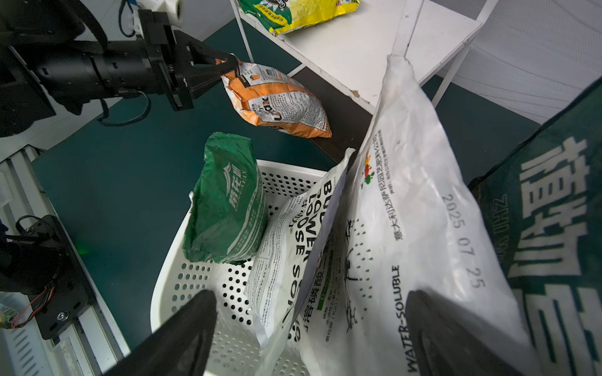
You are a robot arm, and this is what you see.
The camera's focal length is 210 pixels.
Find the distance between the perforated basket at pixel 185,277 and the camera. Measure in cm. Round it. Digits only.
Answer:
28
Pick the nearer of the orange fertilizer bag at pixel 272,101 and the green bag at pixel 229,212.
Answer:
green bag
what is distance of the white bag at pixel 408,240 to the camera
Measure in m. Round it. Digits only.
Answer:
0.11
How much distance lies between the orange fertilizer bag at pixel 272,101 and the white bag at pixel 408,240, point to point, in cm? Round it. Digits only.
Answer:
26
